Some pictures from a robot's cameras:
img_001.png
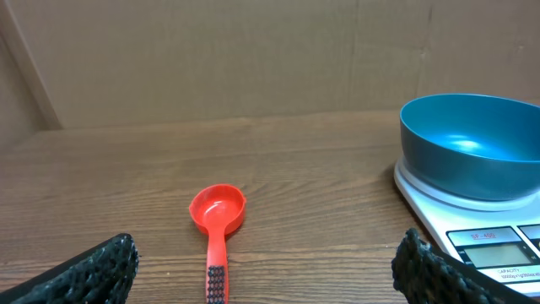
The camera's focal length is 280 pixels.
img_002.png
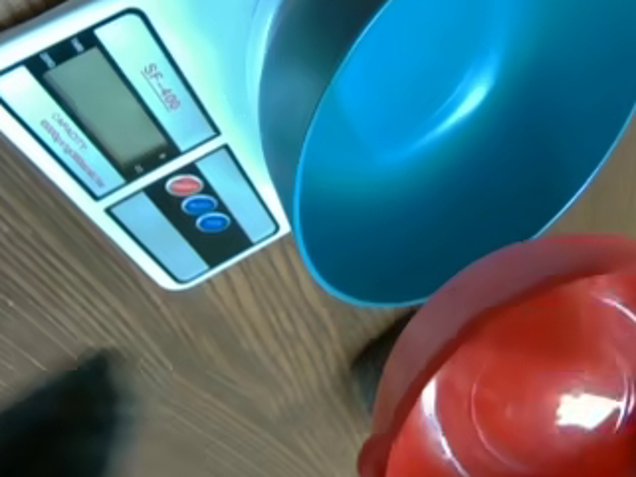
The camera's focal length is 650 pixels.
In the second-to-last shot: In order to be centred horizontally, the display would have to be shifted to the left.
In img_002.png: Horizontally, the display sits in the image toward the left.
